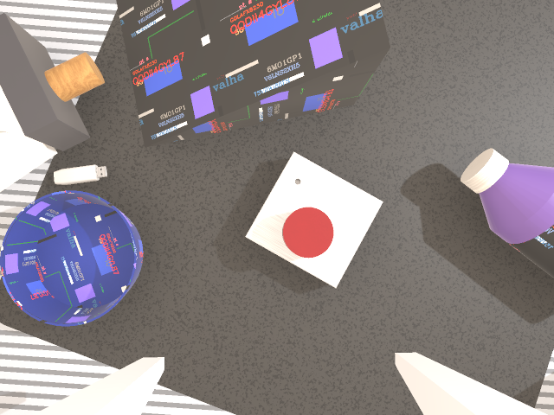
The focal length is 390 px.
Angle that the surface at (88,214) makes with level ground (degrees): 0 degrees
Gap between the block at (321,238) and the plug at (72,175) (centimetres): 12 cm
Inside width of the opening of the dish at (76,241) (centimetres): 9 cm
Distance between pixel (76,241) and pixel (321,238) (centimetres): 18 cm
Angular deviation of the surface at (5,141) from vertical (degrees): 90 degrees
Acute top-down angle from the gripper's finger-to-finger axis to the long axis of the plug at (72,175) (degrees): 7 degrees
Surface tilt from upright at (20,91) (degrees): 90 degrees
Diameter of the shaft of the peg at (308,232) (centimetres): 3 cm
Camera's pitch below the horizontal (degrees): 86 degrees
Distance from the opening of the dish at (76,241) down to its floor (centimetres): 3 cm
